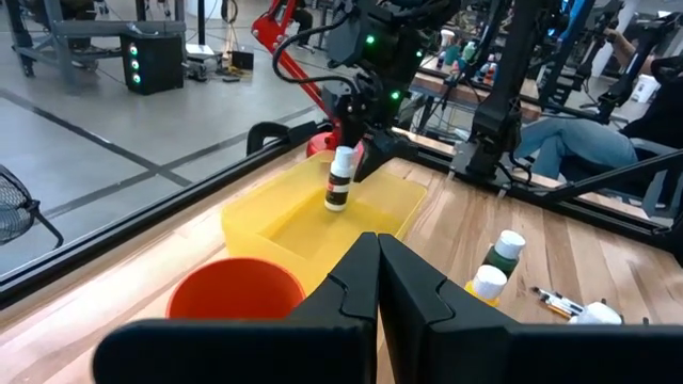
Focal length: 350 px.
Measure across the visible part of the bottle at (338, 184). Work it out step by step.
Physical size ≈ 10.3 cm
Edges: (333, 210), (346, 146)
Apparent size = √((346 − 333)² + (210 − 146)²) = 65 px
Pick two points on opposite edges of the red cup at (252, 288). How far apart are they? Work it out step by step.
Physical size ≈ 8.4 cm
Edges: (176, 288), (302, 289)
Apparent size = √((302 − 176)² + (289 − 288)²) = 126 px
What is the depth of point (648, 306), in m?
0.48
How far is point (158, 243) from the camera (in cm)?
42.0
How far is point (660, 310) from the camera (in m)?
0.48
